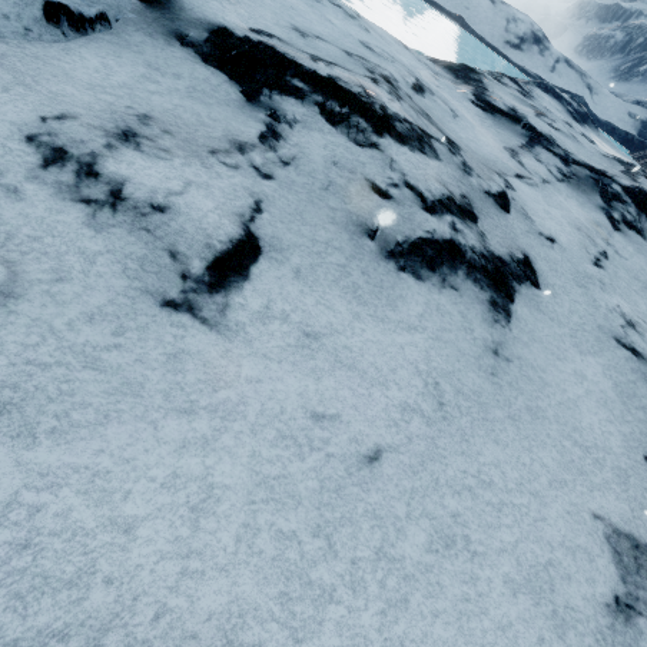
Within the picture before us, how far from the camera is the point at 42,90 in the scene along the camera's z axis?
301cm

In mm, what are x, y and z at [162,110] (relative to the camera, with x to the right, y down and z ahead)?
(-1352, -1782, 3595)

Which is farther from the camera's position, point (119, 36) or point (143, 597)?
point (119, 36)

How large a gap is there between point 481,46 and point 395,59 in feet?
85.4

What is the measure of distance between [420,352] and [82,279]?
239 cm

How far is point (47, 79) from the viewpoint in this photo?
314 centimetres

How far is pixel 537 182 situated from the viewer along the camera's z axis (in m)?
8.67

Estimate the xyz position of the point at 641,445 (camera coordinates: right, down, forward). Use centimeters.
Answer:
(294, 110, 455)

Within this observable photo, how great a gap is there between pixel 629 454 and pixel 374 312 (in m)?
2.74

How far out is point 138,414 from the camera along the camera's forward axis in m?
2.12

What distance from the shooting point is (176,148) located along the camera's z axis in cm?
330

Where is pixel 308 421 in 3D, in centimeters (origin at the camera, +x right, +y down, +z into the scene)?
(-9, 53, 262)

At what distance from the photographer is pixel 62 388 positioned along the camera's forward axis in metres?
2.00

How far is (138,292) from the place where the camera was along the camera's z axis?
246 cm

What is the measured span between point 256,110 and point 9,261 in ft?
9.54

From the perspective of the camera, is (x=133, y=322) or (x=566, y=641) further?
(x=566, y=641)

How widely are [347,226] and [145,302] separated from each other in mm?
2027

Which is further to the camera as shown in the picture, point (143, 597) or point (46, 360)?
point (46, 360)

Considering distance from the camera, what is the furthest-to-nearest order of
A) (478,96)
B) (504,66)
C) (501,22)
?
(501,22), (504,66), (478,96)

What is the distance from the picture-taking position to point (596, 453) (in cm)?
411

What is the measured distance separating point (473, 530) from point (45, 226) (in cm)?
295

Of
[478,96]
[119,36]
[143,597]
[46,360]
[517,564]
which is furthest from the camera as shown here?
[478,96]

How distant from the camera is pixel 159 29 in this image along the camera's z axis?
4.36 meters
